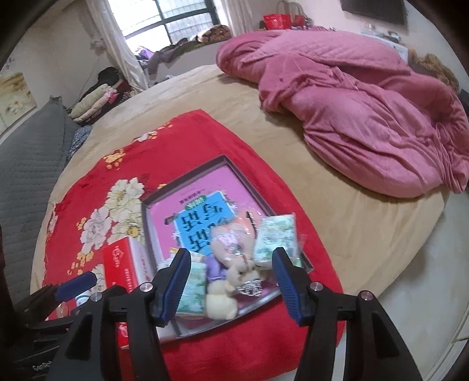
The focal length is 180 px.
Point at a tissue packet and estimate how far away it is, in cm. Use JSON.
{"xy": [274, 237], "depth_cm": 22.5}
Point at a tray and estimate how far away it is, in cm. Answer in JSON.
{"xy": [182, 179], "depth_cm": 39.3}
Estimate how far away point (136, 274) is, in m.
0.23
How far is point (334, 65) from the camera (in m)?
0.39
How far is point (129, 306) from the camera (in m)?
0.06
